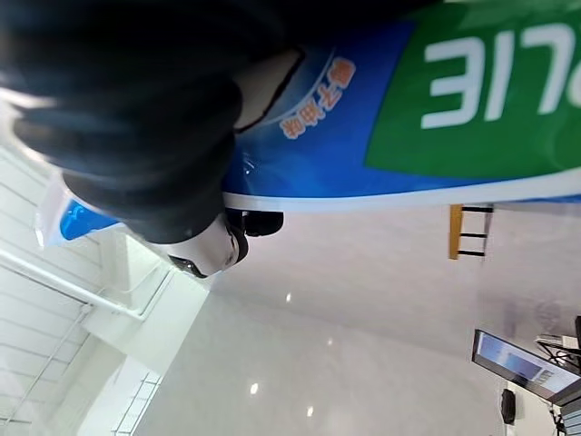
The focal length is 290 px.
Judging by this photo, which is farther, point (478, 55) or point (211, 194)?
point (211, 194)

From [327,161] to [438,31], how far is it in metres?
0.044

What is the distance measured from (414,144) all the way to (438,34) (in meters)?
0.027

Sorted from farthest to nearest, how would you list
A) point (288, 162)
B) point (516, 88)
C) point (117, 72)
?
point (288, 162), point (516, 88), point (117, 72)

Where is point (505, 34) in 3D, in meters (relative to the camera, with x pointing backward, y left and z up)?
(-0.062, -0.050, 0.043)

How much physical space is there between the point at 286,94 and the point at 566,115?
74 mm

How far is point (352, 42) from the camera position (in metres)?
0.065

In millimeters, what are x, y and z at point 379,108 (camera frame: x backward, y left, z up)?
(-81, -29, 35)

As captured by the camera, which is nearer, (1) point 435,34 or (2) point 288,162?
(1) point 435,34

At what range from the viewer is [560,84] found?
0.224 feet

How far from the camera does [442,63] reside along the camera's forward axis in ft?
0.223

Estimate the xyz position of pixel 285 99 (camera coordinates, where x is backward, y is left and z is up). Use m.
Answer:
(-0.087, -0.002, 0.040)

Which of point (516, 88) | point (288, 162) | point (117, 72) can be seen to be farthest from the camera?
point (288, 162)

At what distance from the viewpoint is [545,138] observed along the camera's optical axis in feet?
0.263

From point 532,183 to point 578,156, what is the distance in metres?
0.013

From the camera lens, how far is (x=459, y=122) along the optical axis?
3.02 inches

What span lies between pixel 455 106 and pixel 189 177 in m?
0.071

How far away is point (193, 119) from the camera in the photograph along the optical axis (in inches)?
2.50

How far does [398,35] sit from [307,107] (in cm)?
3.0

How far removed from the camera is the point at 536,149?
8.3cm

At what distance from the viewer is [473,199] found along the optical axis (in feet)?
0.308

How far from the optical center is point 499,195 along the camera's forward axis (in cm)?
9.1

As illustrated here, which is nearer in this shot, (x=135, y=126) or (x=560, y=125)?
(x=135, y=126)
